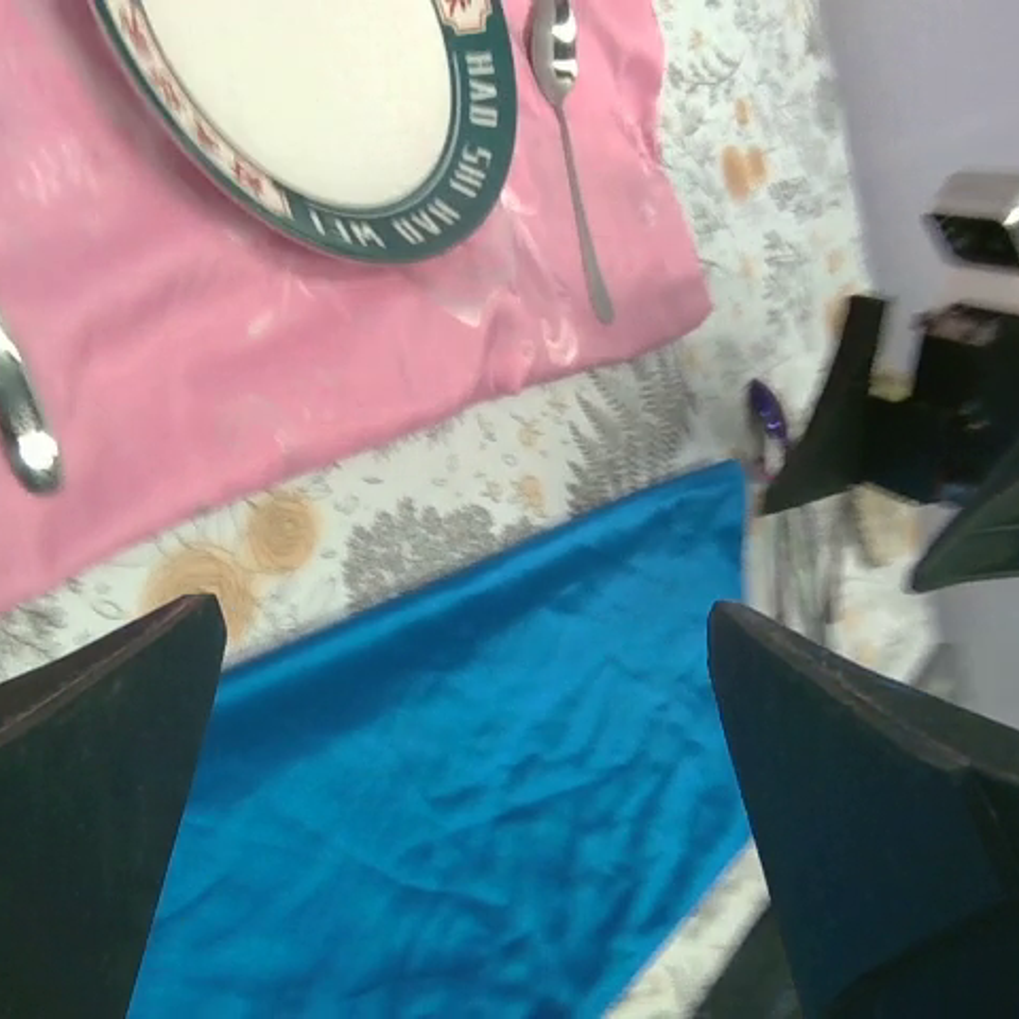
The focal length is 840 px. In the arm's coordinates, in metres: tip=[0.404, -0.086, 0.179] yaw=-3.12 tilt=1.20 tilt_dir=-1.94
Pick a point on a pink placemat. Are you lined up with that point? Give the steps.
Pink placemat: at (211, 359)
Going straight down, the gripper lands at: (119, 630)
Error right in the picture ≈ 0.022 m
Error up in the picture ≈ 0.093 m
Picture right, in the arm's axes = (cos(yaw), sin(yaw)) = (cos(-3.12), sin(-3.12)) = (-1.000, -0.022)
Picture up, in the arm's axes = (-sin(yaw), cos(yaw)) = (0.022, -1.000)
Move = error right × picture right + error up × picture up = 0.022 × (-1.000, -0.022) + 0.093 × (0.022, -1.000) = (-0.020, -0.093) m
New position = tip + move = (0.404, -0.086) + (-0.020, -0.093) = (0.384, -0.179) m
Length of the move = √((-0.020)² + (-0.093)²) = 0.095 m
Lined up (within 0.02 m)? 0.095 ≥ 0.02, so no
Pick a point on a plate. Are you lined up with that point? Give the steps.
Plate: at (355, 122)
Going straight down, the gripper lands at: (119, 630)
Error right in the picture ≈ 0.072 m
Error up in the picture ≈ 0.203 m
Picture right, in the arm's axes = (cos(yaw), sin(yaw)) = (cos(-3.12), sin(-3.12)) = (-1.000, -0.022)
Picture up, in the arm's axes = (-sin(yaw), cos(yaw)) = (0.022, -1.000)
Move = error right × picture right + error up × picture up = 0.072 × (-1.000, -0.022) + 0.203 × (0.022, -1.000) = (-0.068, -0.205) m
New position = tip + move = (0.404, -0.086) + (-0.068, -0.205) = (0.336, -0.291) m
Length of the move = √((-0.068)² + (-0.205)²) = 0.216 m
Lined up (within 0.02 m)? 0.216 ≥ 0.02, so no
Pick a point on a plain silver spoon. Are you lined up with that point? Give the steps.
Plain silver spoon: at (555, 64)
Going straight down, the gripper lands at: (119, 630)
Error right in the picture ≈ 0.190 m
Error up in the picture ≈ 0.291 m
Picture right, in the arm's axes = (cos(yaw), sin(yaw)) = (cos(-3.12), sin(-3.12)) = (-1.000, -0.022)
Picture up, in the arm's axes = (-sin(yaw), cos(yaw)) = (0.022, -1.000)
Move = error right × picture right + error up × picture up = 0.190 × (-1.000, -0.022) + 0.291 × (0.022, -1.000) = (-0.184, -0.295) m
New position = tip + move = (0.404, -0.086) + (-0.184, -0.295) = (0.220, -0.381) m
Length of the move = √((-0.184)² + (-0.295)²) = 0.348 m
Lined up (within 0.02 m)? 0.348 ≥ 0.02, so no
